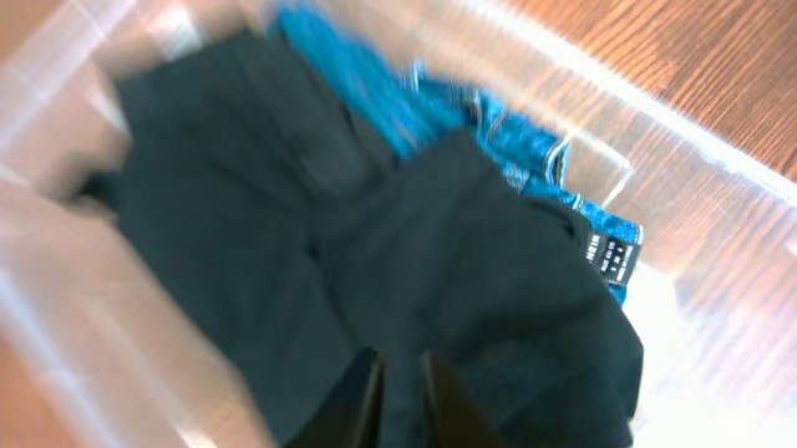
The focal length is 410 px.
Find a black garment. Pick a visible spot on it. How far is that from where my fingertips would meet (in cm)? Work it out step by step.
Where the fingertips would meet: pixel (396, 368), depth: about 9.5 cm
Black garment: pixel (372, 249), depth: about 21.9 cm
Forward = object depth - fingertip depth = 21.9 - 9.5 = 12.4 cm
Right of the fingertips: about -1.4 cm
Down from the fingertips: about -2.0 cm
Straight-line distance = sqrt(forward^2 + right^2 + down^2) = sqrt(12.4^2 + (-1.4)^2 + (-2.0)^2) = 12.6 cm
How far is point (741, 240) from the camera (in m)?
0.271
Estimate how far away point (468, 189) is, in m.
0.214
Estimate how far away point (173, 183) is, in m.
0.233
